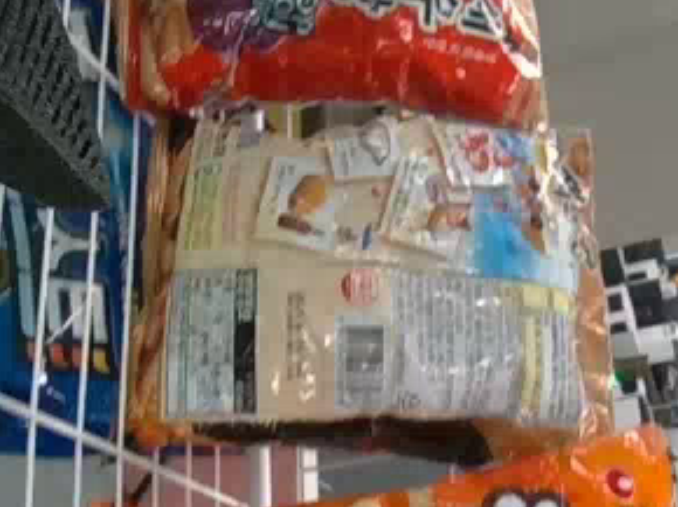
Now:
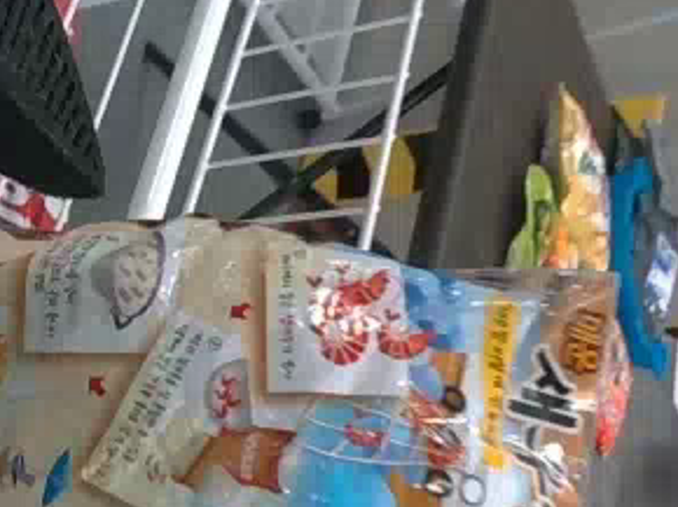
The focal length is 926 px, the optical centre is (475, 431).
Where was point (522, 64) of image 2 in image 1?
hidden
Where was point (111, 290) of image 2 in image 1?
[370, 148]
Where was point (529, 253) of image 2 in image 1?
hidden
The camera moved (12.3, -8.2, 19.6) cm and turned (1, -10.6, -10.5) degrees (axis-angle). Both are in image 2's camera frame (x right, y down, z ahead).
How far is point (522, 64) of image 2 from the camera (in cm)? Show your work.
In image 1: hidden, so can't triangulate
Depth ≈ 117.9 cm
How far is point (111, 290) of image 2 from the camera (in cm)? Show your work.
In image 1: (370, 148)
Lens distortion: small
Without the rotation = (370, 148) rotated by (-1, 10.6, 10.5) degrees = (593, 167)
Shift in x = 593 − 111 = 482 px
Pixels from centre = 593 − 475 = 118 px
Depth = (focal length × move right − pixels from centre × move ahead) ÷ shift = (926 × 12.3 − 118 × 19.6) ÷ 482 = (11389.8 − 2312.8) ÷ 482 = 9077 ÷ 482 = 18.8 cm
